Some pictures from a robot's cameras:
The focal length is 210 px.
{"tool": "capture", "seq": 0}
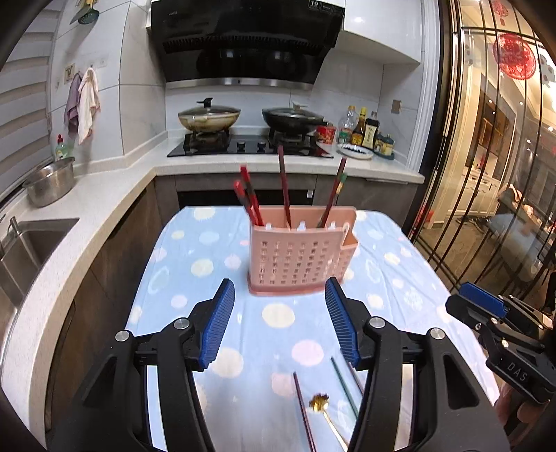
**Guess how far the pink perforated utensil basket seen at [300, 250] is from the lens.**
about 32.3 cm

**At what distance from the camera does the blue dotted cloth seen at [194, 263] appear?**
about 41.2 cm

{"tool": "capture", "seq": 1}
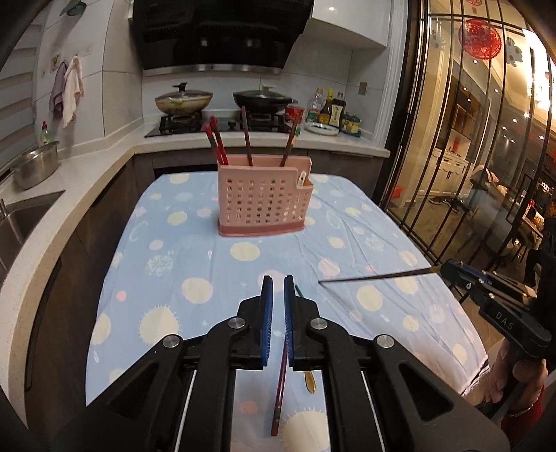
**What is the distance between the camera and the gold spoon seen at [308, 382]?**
about 21.2 cm

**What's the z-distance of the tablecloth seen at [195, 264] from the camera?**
about 34.6 cm

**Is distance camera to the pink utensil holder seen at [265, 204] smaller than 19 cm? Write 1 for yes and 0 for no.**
0

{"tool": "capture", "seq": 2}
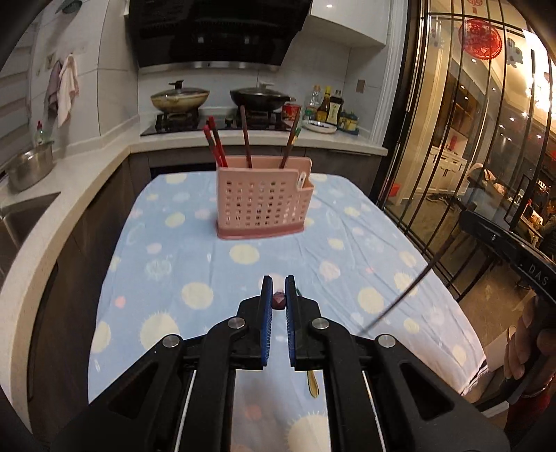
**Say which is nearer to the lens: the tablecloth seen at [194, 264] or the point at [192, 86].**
the tablecloth seen at [194, 264]

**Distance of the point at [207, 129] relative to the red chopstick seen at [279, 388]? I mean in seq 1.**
about 35.7 cm

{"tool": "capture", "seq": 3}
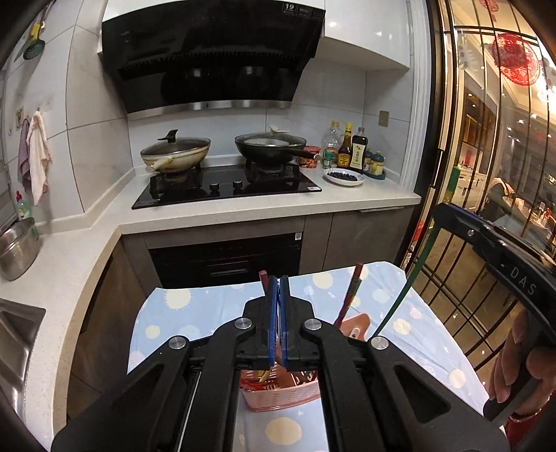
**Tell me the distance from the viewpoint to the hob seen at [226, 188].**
about 83.7 cm

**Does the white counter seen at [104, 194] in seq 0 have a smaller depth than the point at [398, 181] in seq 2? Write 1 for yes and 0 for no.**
1

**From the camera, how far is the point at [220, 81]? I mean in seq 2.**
about 109.7 cm

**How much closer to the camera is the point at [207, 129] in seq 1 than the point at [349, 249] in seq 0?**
7.2 cm

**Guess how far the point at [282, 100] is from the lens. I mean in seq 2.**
about 97.1 cm

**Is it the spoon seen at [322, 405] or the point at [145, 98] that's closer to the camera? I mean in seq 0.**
the spoon seen at [322, 405]

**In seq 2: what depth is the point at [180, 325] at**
about 25.3 cm

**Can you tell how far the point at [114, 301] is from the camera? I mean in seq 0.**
about 42.6 cm

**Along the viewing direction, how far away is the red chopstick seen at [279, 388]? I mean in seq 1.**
about 20.2 cm

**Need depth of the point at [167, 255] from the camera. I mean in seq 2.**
about 34.9 cm

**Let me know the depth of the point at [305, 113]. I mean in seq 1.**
about 135.8 cm

